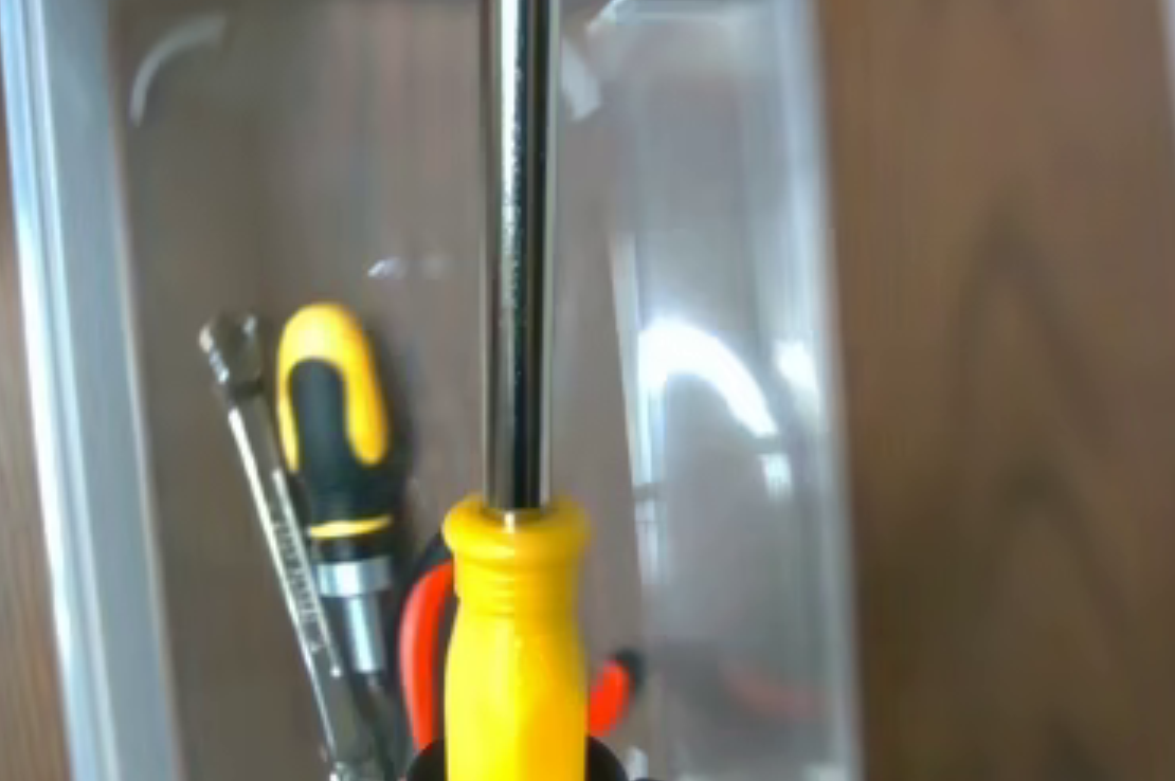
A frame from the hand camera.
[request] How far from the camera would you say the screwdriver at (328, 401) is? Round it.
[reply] 12 inches
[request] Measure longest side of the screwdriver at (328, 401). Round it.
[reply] 4 inches
